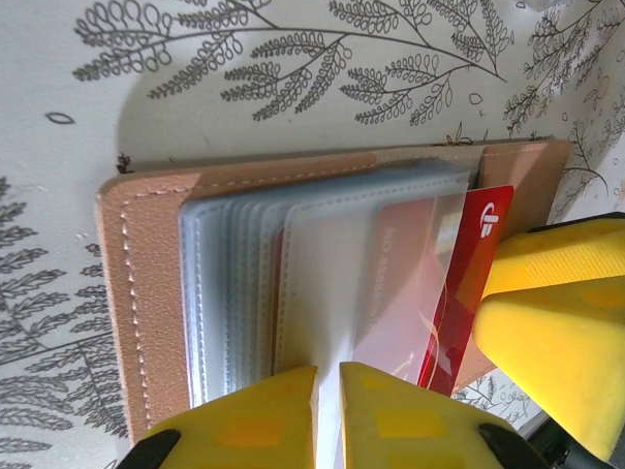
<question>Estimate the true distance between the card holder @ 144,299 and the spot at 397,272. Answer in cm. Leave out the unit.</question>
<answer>5.6</answer>
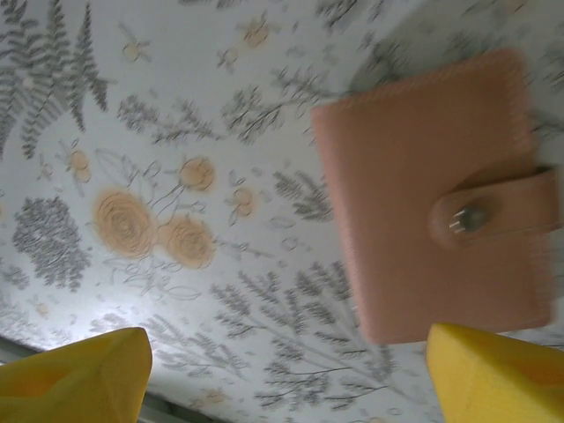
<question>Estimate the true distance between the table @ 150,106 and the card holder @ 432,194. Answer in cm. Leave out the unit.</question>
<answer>13.6</answer>
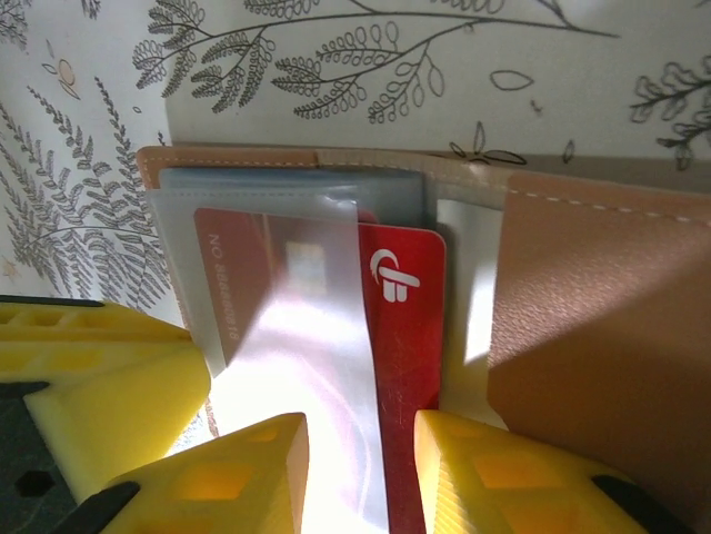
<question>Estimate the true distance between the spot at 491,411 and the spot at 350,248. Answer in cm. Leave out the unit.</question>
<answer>4.1</answer>
